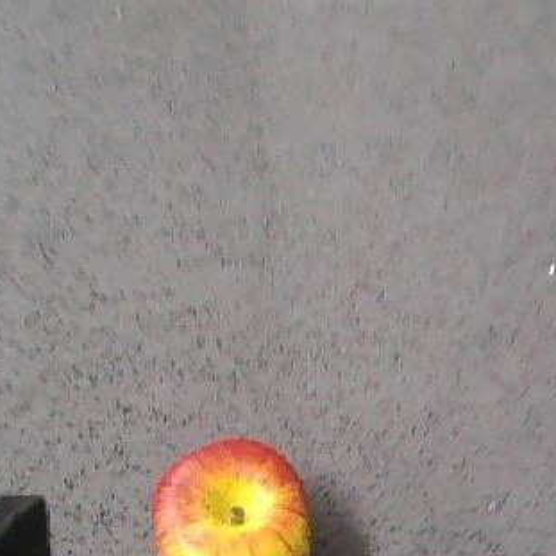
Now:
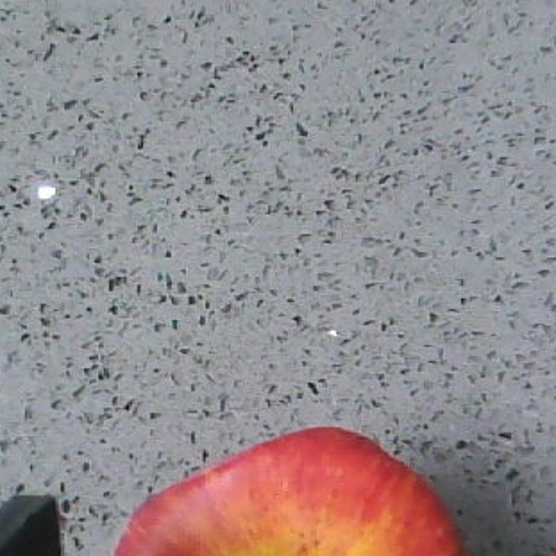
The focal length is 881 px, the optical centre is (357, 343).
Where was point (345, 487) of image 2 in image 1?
[252, 452]
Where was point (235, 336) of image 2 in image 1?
[189, 435]
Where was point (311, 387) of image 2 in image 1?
hidden
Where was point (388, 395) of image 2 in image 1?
hidden
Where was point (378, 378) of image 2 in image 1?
hidden
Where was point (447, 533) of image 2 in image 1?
[293, 469]
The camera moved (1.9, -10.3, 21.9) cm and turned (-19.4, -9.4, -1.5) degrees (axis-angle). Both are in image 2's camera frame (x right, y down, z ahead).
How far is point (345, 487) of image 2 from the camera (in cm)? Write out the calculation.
Match in image 1: (252, 452)
Lens distortion: small
Without the rotation = (252, 452) rotated by (19.4, 9.4, 1.5) degrees = (399, 149)
Disparity in y = 149 - 487 = -338 px
Pixels from centre = 149 - 343 = -194 px
Depth = (focal length * move down - pixels from centre * move ahead) / disparity = (881 * (-10.3) - (-194) * 21.9) / (-338) = (-9074.3 - (-4248.6)) / (-338) = -4825.7 / (-338) = 14.3 cm
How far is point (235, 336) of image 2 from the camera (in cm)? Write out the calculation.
Match in image 1: (189, 435)
Lens distortion: small
Without the rotation = (189, 435) rotated by (19.4, 9.4, 1.5) degrees = (336, 130)
Disparity in y = 130 - 336 = -206 px
Pixels from centre = 130 - 343 = -213 px
Depth = (focal length * move down - pixels from centre * move ahead) / disparity = (881 * (-10.3) - (-213) * 21.9) / (-206) = (-9074.3 - (-4664.7)) / (-206) = -4409.6 / (-206) = 21.4 cm
